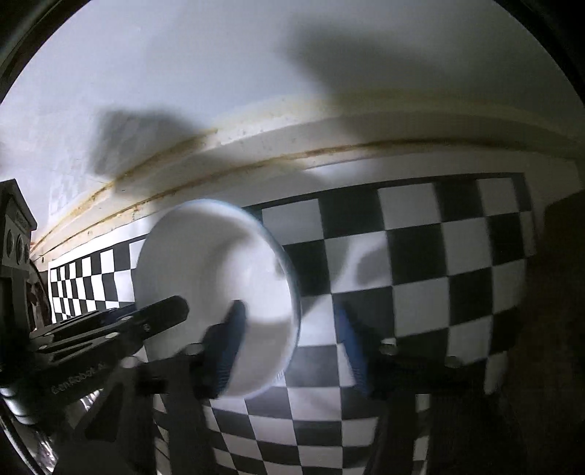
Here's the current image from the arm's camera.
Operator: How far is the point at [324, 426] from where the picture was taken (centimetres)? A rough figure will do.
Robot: Depth: 16 cm.
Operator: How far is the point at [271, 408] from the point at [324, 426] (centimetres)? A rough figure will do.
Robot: The distance is about 5 cm.
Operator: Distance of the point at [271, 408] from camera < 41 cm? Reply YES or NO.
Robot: YES
